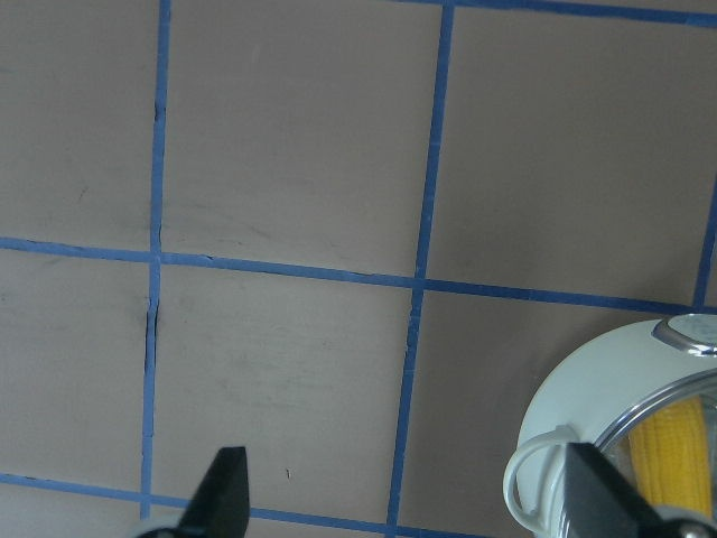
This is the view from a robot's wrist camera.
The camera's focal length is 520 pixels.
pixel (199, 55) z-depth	0.44 metres.
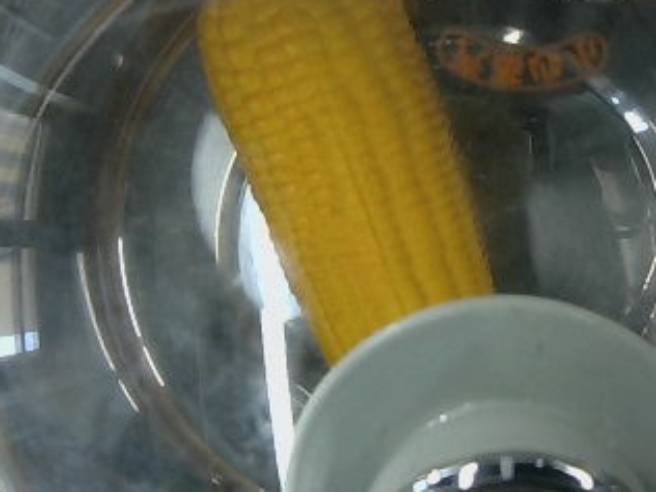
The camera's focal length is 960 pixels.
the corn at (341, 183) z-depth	0.22 metres.
